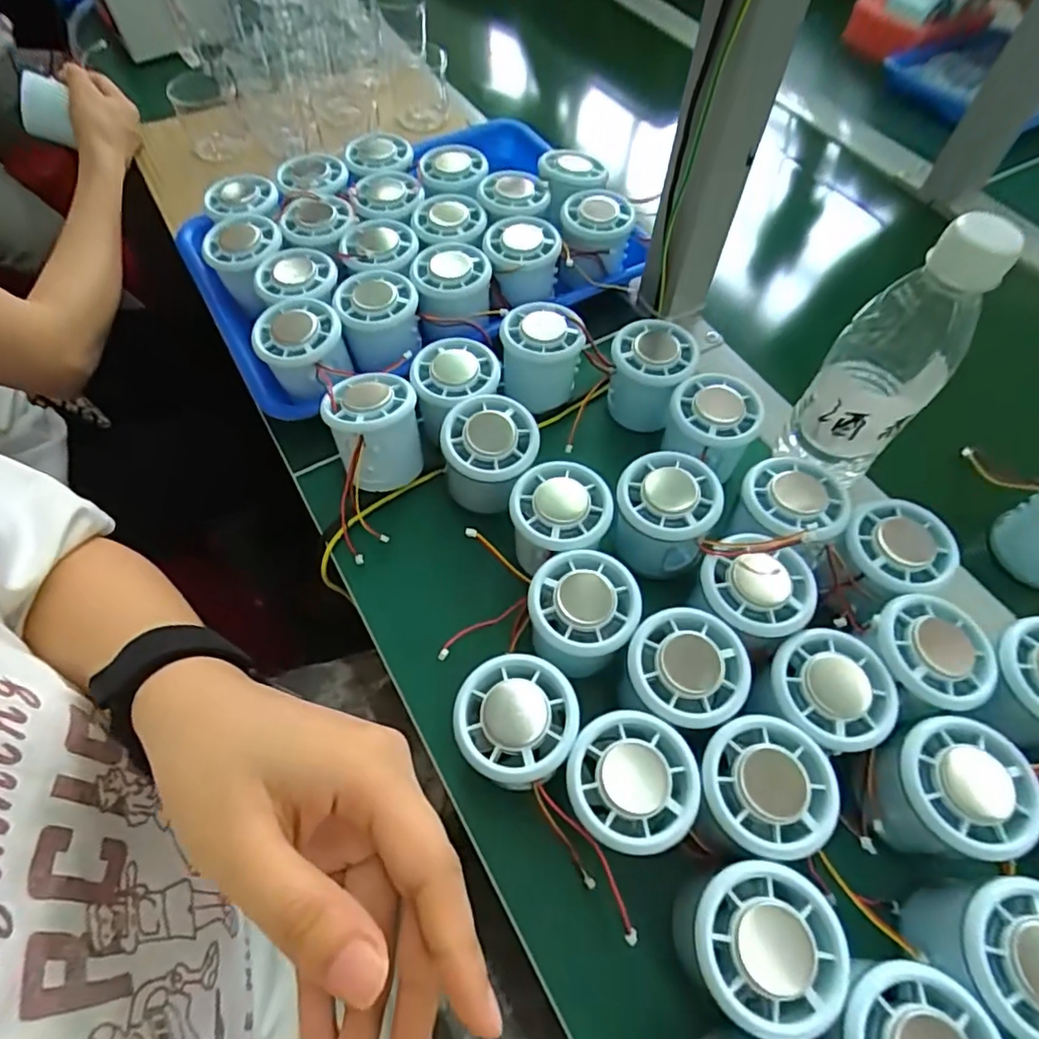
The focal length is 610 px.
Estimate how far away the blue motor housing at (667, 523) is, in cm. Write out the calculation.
Opposite edges: (666, 451), (666, 579)
True size ≈ 7.5 cm
Size in the image = 579 - 451 = 128 px
Distance = focal length * true size / size in the image = 610 * 7.5 / 128 = 35.7 cm
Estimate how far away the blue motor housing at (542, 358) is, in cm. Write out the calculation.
Opposite edges: (542, 301), (542, 415)
True size ≈ 7.9 cm
Size in the image = 415 - 301 = 114 px
Distance = focal length * true size / size in the image = 610 * 7.9 / 114 = 42.3 cm
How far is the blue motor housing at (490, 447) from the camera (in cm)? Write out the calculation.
Opposite edges: (489, 394), (489, 514)
True size ≈ 7.3 cm
Size in the image = 514 - 394 = 120 px
Distance = focal length * true size / size in the image = 610 * 7.3 / 120 = 37.1 cm
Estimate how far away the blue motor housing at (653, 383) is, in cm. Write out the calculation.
Opposite edges: (652, 319), (652, 433)
True size ≈ 7.8 cm
Size in the image = 433 - 319 = 114 px
Distance = focal length * true size / size in the image = 610 * 7.8 / 114 = 41.7 cm
